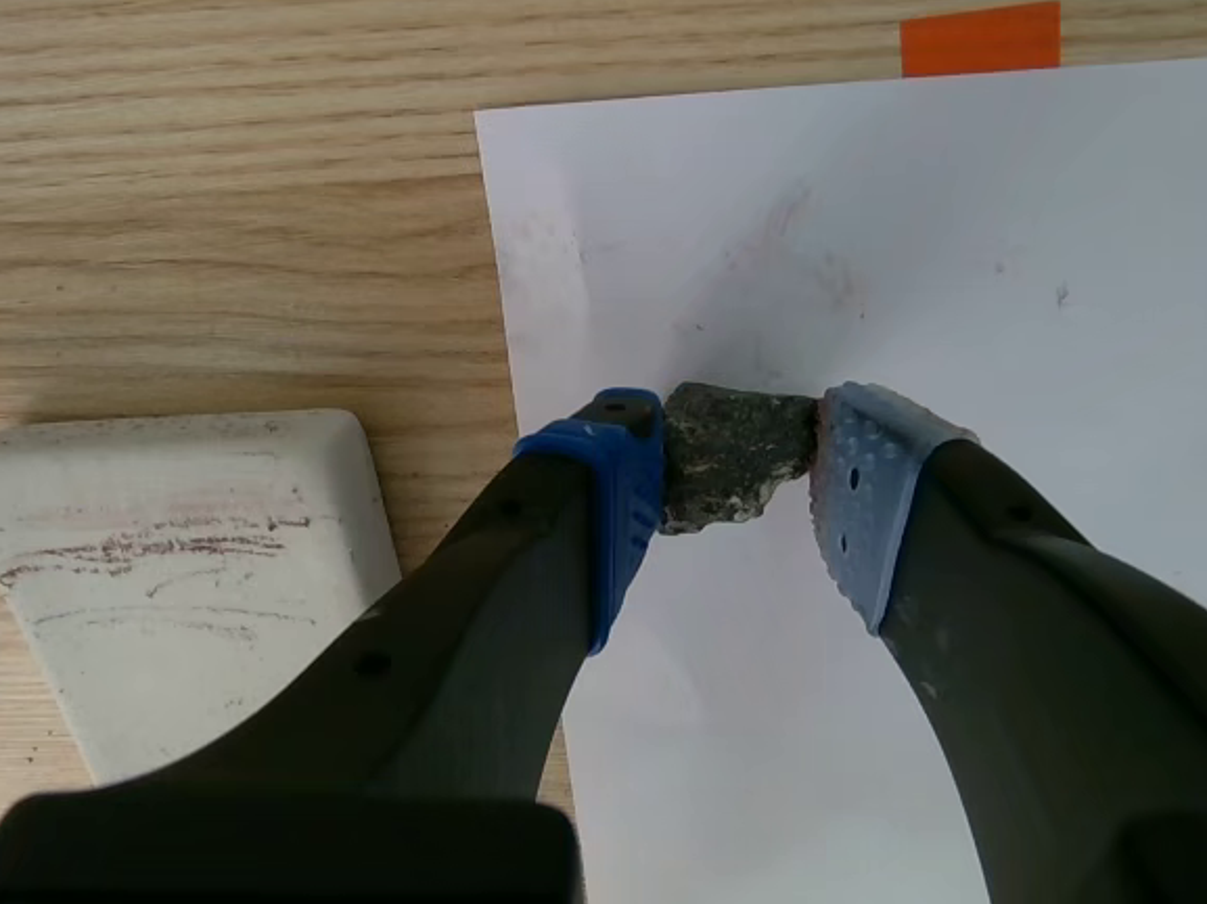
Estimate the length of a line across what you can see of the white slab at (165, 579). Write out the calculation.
Physical size ≈ 6.3 cm
Edges: (14, 617), (388, 524)
Size in the image = √((388 − 14)² + (617 − 524)²) = 385 px
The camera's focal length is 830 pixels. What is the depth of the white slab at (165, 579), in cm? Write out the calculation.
Depth = focal length × physical size ÷ size in the image = 830 × 6.3 ÷ 385 = 13.6 cm
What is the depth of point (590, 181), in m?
0.115
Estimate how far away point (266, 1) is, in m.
0.108
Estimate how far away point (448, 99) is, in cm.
11.2
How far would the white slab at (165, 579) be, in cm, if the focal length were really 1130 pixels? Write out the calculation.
Depth = focal length × physical size ÷ size in the image = 1130 × 6.3 ÷ 385 = 18.5 cm
